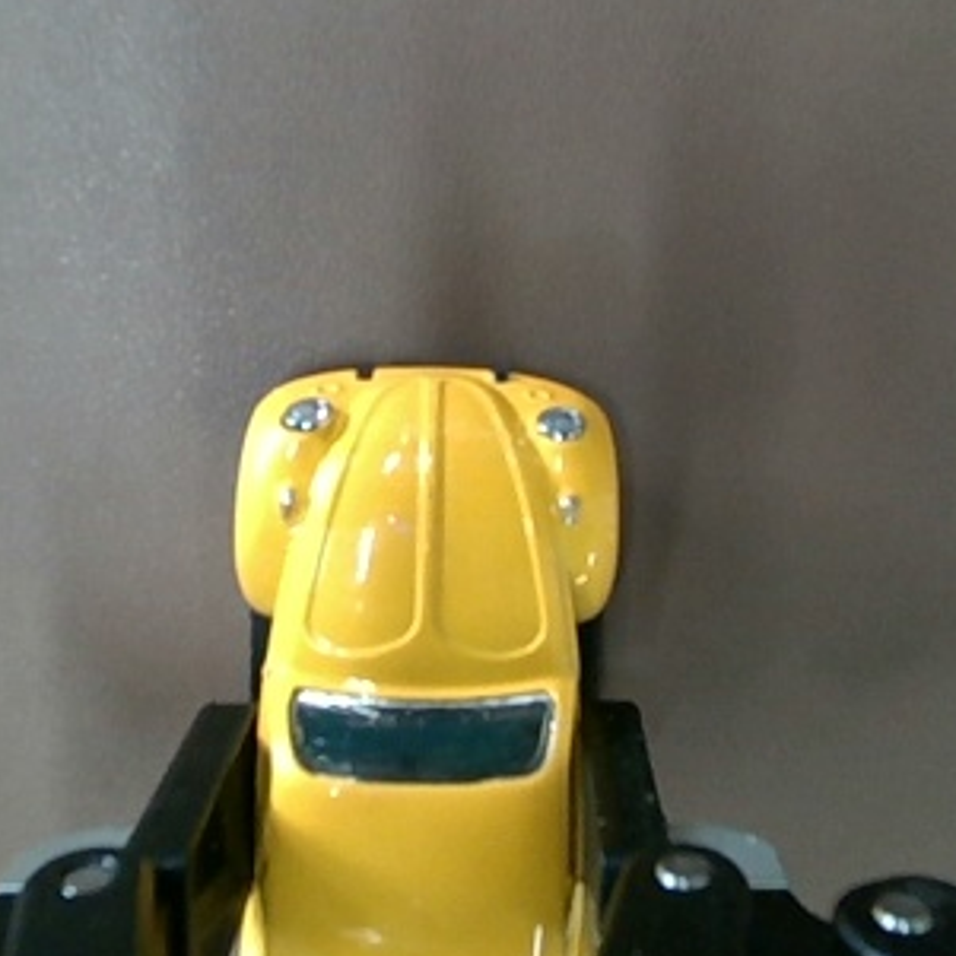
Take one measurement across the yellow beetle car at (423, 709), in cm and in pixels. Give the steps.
True size ≈ 3.6 cm
Edge pixels: (258, 709), (576, 709)
Size in the image = 576 - 258 = 318 px
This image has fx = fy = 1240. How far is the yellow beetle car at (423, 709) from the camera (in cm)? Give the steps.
Depth = focal length * true size / size in the image = 1240 * 3.6 / 318 = 14.0 cm
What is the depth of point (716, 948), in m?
0.104
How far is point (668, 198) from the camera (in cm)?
16.6
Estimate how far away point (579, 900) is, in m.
0.142
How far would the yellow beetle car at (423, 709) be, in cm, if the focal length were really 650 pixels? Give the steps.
Depth = focal length * true size / size in the image = 650 * 3.6 / 318 = 7.4 cm
